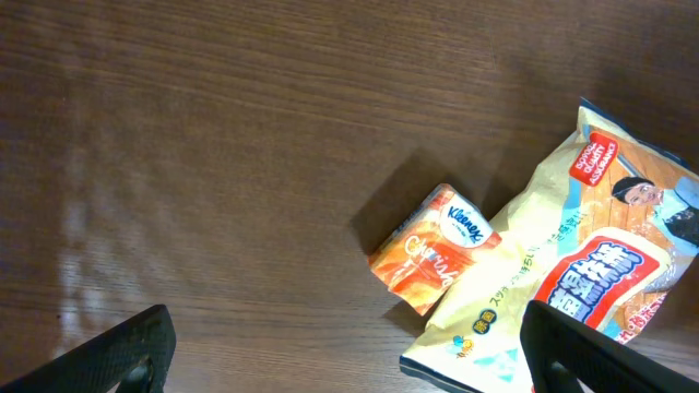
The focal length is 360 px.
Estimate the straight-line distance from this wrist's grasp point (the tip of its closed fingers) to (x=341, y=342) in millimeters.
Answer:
192

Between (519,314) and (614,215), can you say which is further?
(519,314)

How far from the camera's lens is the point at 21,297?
0.252 metres

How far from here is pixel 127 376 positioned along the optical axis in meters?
0.077

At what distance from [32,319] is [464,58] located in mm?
357

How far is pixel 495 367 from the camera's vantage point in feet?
0.807

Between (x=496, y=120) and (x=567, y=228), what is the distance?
0.084m

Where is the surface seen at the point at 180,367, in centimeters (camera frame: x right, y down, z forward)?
(-12.9, 13.0, 26.8)

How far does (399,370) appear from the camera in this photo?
0.279 m

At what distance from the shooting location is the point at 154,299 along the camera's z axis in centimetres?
25.7

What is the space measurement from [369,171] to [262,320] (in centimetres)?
13.6

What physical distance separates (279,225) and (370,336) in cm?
11.1

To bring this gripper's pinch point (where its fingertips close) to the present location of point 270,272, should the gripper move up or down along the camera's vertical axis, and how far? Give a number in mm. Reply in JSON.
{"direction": "down", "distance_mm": 21}

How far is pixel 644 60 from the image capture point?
0.786 feet

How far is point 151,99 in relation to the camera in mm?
229

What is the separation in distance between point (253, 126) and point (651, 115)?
277mm

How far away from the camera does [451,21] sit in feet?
0.749

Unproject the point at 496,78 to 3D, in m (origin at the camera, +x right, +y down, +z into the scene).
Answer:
(0.098, -0.080, 0.237)

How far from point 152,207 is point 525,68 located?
272 mm

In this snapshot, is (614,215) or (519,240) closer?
(614,215)

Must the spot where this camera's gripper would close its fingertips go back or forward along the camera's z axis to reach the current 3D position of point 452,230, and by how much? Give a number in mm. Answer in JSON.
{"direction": "forward", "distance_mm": 129}

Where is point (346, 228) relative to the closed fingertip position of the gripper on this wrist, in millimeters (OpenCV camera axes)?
(-2, -11, 158)

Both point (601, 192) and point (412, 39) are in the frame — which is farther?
point (412, 39)

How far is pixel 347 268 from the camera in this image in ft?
0.851

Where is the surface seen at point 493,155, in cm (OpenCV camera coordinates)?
(10.0, -2.9, 24.8)
